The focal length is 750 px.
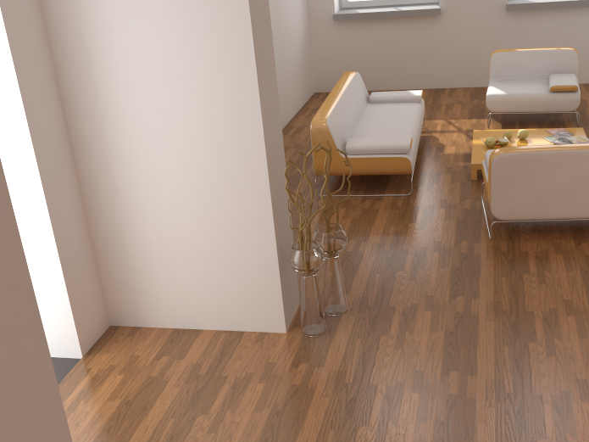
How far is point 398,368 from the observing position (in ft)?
12.9

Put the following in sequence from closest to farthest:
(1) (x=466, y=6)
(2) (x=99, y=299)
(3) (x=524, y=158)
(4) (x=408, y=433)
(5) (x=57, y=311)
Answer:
(4) (x=408, y=433), (5) (x=57, y=311), (2) (x=99, y=299), (3) (x=524, y=158), (1) (x=466, y=6)

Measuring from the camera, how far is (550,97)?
7.43m

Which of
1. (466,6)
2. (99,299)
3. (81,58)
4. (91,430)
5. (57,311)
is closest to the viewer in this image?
(91,430)

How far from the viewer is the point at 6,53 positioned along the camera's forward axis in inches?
145

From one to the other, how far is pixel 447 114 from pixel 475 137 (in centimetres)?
143

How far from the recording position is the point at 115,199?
4282 millimetres

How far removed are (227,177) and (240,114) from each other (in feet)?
1.21

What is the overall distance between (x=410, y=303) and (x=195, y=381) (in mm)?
1388

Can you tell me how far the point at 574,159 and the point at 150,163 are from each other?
273 cm

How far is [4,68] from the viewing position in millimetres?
3719

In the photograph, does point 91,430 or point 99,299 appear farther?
point 99,299

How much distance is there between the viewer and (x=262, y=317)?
14.3 feet

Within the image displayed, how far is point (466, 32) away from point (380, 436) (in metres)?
6.83

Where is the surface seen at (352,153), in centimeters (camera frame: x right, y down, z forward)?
(48, -55, 618)

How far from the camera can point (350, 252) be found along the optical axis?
5.29m

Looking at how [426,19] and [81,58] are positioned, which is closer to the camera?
[81,58]

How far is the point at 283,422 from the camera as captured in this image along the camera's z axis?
3607 millimetres

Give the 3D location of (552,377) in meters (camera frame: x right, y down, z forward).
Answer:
(1.29, 0.78, 3.72)

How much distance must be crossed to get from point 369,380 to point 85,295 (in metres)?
1.71

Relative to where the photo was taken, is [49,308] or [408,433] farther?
[49,308]

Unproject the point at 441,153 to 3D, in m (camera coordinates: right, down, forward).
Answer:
(1.39, -0.64, 7.11)

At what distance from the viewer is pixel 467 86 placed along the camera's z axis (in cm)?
943
